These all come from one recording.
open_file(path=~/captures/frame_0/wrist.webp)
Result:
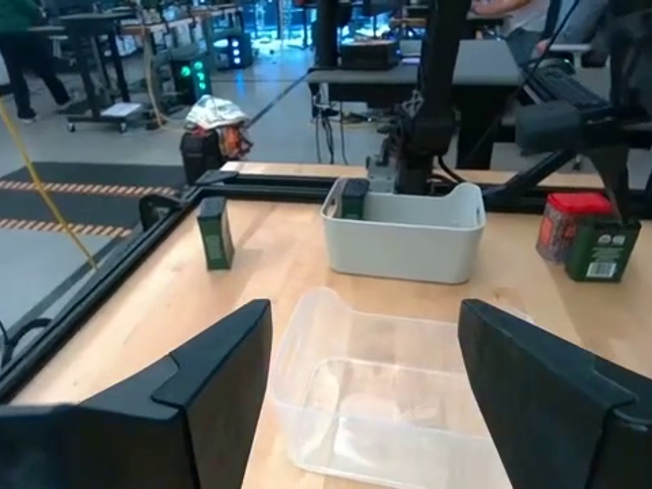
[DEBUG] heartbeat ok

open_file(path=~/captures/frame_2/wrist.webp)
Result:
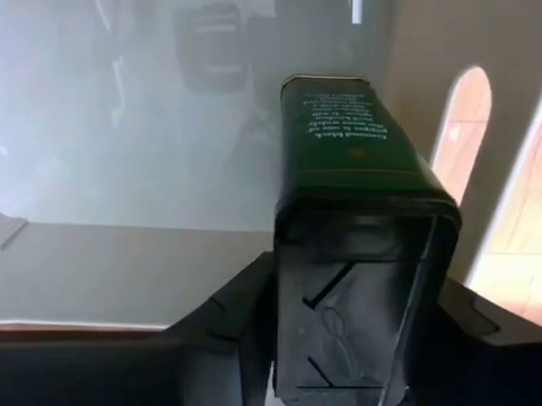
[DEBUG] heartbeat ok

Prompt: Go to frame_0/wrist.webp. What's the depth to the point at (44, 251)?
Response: 2286 millimetres

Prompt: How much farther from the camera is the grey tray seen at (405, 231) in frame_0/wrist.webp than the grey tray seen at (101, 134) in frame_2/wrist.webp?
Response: 350 millimetres

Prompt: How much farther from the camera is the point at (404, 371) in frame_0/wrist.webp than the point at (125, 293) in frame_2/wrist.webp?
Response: 270 millimetres

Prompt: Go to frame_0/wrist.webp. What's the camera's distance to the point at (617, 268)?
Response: 520 millimetres

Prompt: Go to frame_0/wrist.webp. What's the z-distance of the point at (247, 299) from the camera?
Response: 525 millimetres

